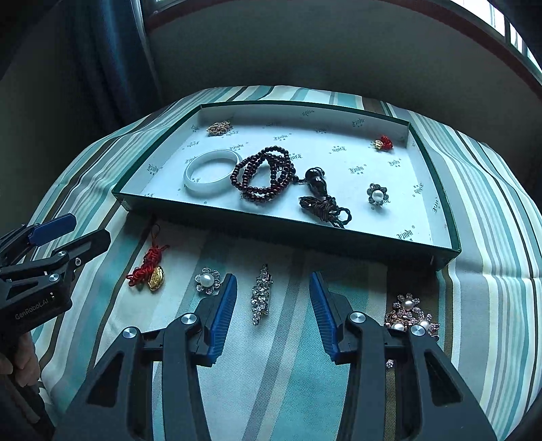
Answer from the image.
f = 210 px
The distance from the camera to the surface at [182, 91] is 72 cm.
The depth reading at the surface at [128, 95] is 54 cm.
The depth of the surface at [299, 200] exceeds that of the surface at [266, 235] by 3 cm.
